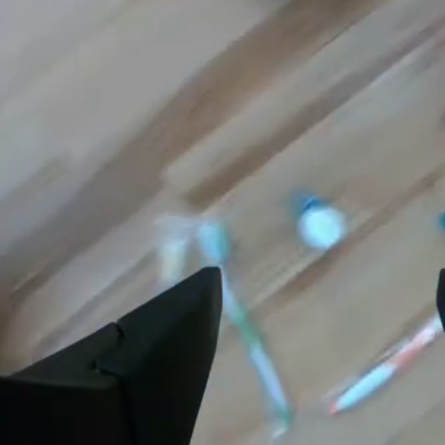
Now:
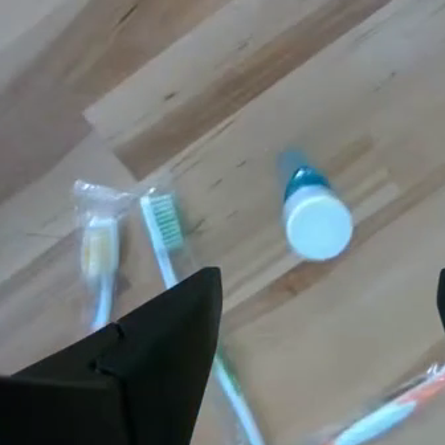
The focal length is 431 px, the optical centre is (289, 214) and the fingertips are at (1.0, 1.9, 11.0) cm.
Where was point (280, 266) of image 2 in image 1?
[295, 268]
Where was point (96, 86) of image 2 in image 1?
[173, 152]
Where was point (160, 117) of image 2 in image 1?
[214, 171]
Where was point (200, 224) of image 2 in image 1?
[239, 242]
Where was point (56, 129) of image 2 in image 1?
[143, 183]
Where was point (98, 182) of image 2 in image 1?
[171, 216]
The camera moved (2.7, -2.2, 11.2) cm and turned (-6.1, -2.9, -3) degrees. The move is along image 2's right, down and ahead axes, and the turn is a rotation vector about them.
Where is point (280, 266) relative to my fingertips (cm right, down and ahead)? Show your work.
Match in image 1: (295, 268)
Lens distortion: small
With the camera's turn undone = (295, 268) rotated by (6.1, 2.9, 3) degrees = (315, 223)
Parallax in y = 223 - 266 = -43 px
Pixels from centre = 223 - 214 = 9 px
Depth = (focal length * move down - pixels from centre * move ahead) / parallax = (431 * (-2.2) - 9 * 11.2) / (-43) = (-948.2 - 100.8) / (-43) = -1049 / (-43) = 24.4 cm
Right of the camera = (x - centre x) * depth / focal length = (280 - 289) * 24.4 / 431 = -0.5 cm
Down from the camera = (y - centre y) * depth / focal length = (266 - 214) * 24.4 / 431 = 2.9 cm
Offset = (right, down, depth) - fingertips = (-0.5, 2.9, 24.4) - (1.0, 1.9, 11.0) = (-1.5, 1.0, 13.4) cm
Between the fingers? no
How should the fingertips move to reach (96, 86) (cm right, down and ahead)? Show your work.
Match in image 1: (173, 152)
Lens distortion: small
With the camera's turn undone = (173, 152) rotated by (6.1, 2.9, 3) degrees = (198, 100)
Parallax in x = 198 - 96 = 102 px
Pixels from centre = 198 - 289 = -91 px
Depth = (focal length * move right - pixels from centre * move ahead) / parallax = (431 * 2.7 - (-91) * 11.2) / 102 = (1163.7 - (-1019.2)) / 102 = 2182.9 / 102 = 21.4 cm
Right of the camera = (x - centre x) * depth / focal length = (96 - 289) * 21.4 / 431 = -9.6 cm
Down from the camera = (y - centre y) * depth / focal length = (86 - 214) * 21.4 / 431 = -6.4 cm
Offset = (right, down, depth) - fingertips = (-9.6, -6.4, 21.4) - (1.0, 1.9, 11.0) = (-10.6, -8.3, 10.4) cm
Between the fingers? no
